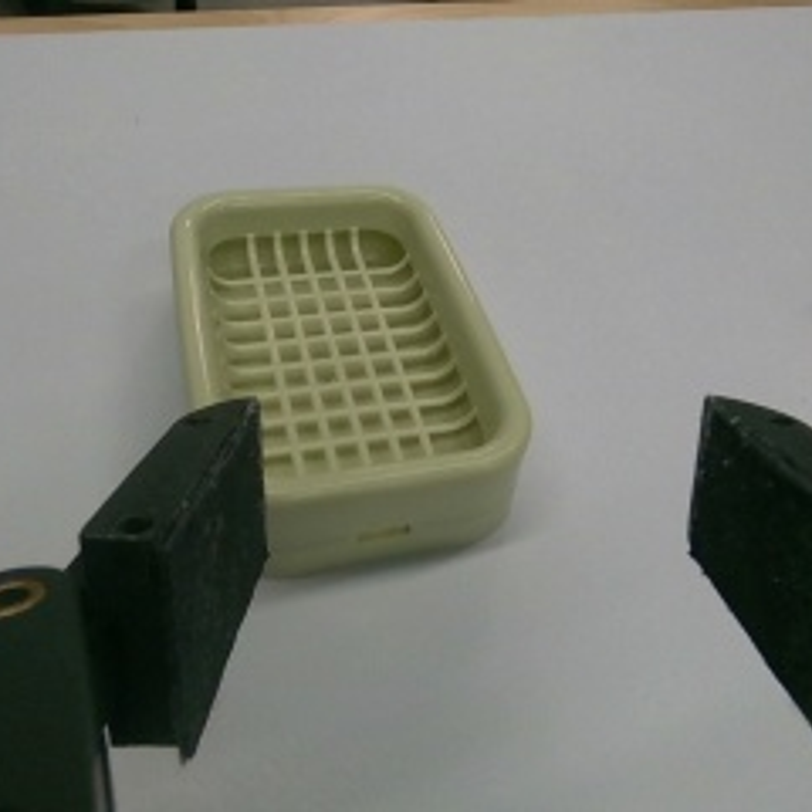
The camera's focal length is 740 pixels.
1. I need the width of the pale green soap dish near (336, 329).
About 8.5cm, judging by the image.
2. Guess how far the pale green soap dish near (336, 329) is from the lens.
I'd estimate 23.3cm.
